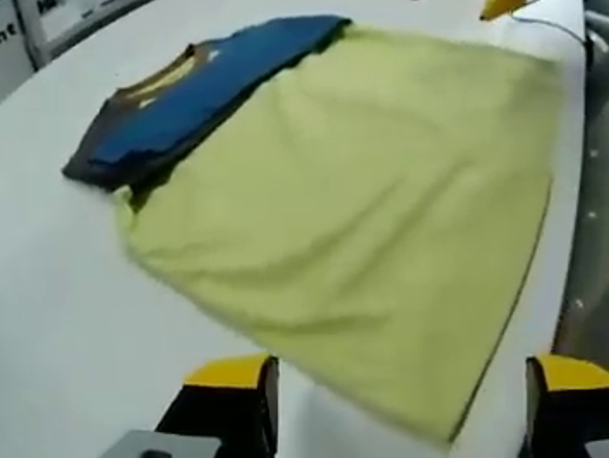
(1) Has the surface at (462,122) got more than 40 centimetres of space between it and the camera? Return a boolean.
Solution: false
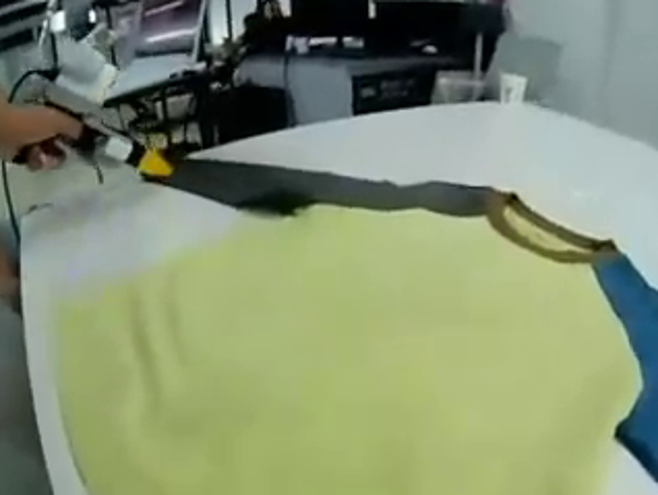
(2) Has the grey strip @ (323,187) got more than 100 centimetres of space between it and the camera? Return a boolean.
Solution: false
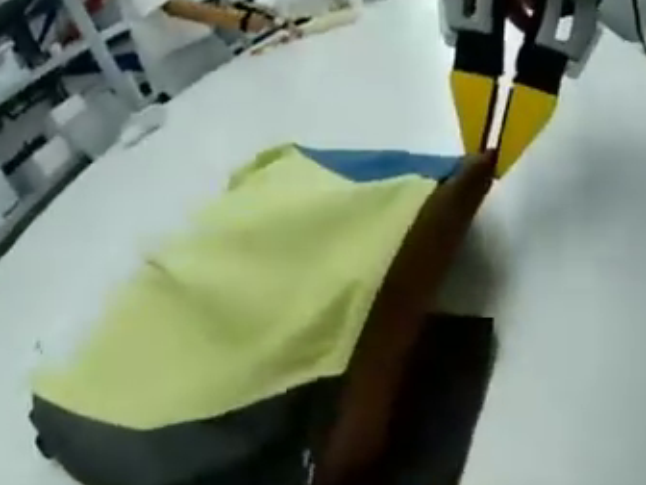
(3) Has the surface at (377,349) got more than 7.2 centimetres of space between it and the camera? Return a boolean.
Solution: true
